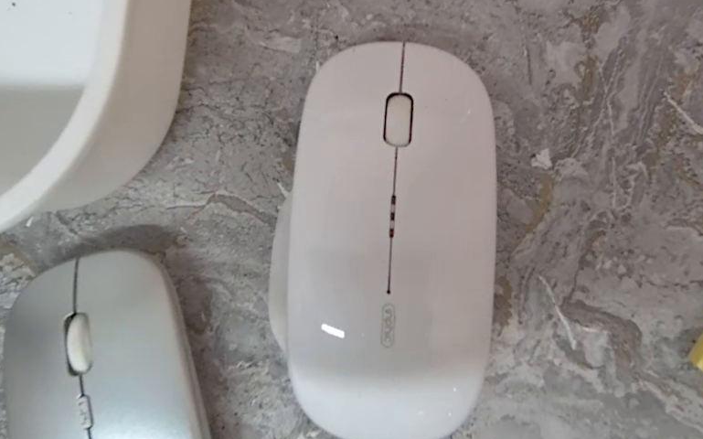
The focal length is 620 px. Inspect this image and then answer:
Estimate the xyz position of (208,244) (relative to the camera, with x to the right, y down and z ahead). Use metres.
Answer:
(-0.046, 0.007, 0.203)

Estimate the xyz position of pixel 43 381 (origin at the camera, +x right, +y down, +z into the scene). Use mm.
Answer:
(-88, 43, 186)

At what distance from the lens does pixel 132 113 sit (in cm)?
16.1

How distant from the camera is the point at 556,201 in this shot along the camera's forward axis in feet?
0.618

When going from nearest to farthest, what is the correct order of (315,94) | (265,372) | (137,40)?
(137,40) → (315,94) → (265,372)

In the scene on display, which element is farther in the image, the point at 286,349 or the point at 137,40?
the point at 286,349

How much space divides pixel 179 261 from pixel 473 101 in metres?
0.105

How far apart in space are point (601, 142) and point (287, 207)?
98 millimetres

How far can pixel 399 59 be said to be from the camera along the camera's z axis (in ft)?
0.585

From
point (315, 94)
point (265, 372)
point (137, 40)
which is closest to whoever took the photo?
point (137, 40)

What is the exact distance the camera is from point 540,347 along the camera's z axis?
189mm

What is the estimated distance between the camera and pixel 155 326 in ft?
0.609

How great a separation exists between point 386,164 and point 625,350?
92 mm

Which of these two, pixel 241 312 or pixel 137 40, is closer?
pixel 137 40

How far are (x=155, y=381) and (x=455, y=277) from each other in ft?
0.296

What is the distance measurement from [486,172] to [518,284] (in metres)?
0.039

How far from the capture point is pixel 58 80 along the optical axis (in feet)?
0.679

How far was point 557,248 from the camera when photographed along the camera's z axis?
0.188 m

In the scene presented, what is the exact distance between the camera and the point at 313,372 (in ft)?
0.567

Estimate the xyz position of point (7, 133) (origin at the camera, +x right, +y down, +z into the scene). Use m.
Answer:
(-0.111, -0.027, 0.206)

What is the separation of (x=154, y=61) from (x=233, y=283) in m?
0.070

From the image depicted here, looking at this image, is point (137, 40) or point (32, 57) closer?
point (137, 40)

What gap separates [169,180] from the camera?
0.673 ft
